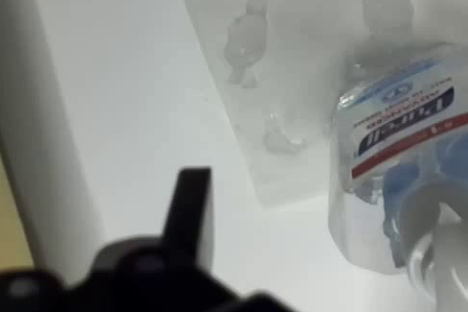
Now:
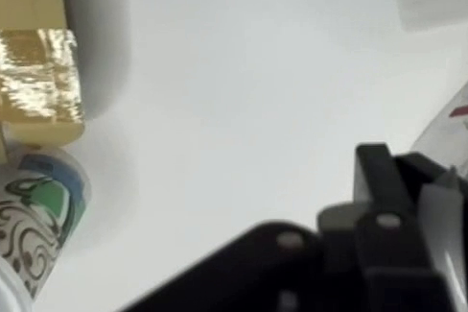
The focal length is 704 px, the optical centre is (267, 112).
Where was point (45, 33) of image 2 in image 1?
hidden
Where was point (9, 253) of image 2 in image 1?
out of view
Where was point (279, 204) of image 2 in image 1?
out of view
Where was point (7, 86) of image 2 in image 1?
out of view
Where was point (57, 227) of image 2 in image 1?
out of view
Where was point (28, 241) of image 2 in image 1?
out of view
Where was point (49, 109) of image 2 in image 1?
out of view
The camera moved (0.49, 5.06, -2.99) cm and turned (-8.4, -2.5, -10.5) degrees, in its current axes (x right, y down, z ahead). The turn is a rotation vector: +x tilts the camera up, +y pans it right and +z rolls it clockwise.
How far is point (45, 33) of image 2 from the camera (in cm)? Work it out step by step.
Match in image 1: hidden, so can't triangulate
Estimated depth ≈ 34.0 cm
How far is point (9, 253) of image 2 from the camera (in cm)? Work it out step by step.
Match in image 1: out of view, so can't triangulate
Estimated depth ≈ 35.7 cm
